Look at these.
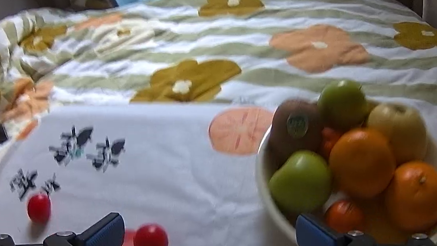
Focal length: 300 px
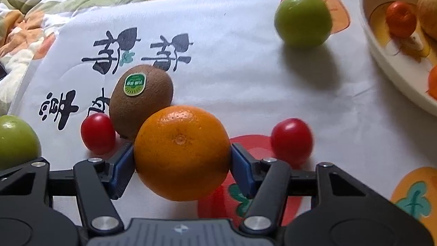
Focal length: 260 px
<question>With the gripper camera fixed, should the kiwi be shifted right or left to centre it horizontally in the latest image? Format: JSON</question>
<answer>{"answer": "right"}</answer>
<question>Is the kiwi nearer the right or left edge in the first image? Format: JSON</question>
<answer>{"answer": "right"}</answer>
